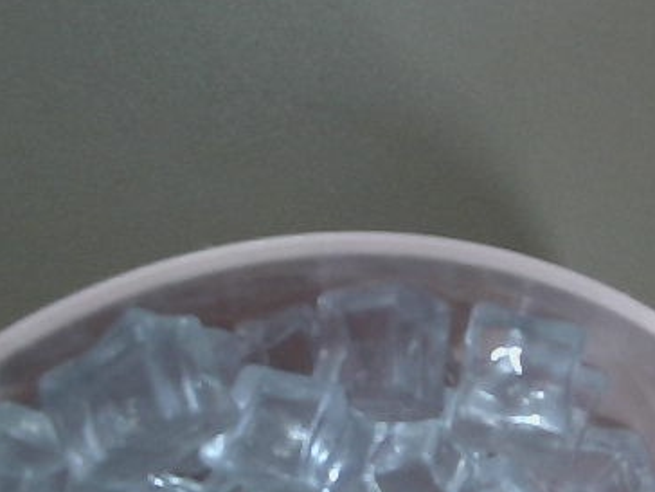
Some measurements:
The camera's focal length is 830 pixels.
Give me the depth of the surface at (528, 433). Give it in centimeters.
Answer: About 16.6 centimeters
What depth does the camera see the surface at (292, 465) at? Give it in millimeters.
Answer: About 159 millimeters
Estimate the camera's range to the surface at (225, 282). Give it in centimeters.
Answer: About 13.5 centimeters
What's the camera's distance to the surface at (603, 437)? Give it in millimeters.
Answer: About 176 millimeters
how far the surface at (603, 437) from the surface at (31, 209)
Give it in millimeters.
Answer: About 150 millimeters
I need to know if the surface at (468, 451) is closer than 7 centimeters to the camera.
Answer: No
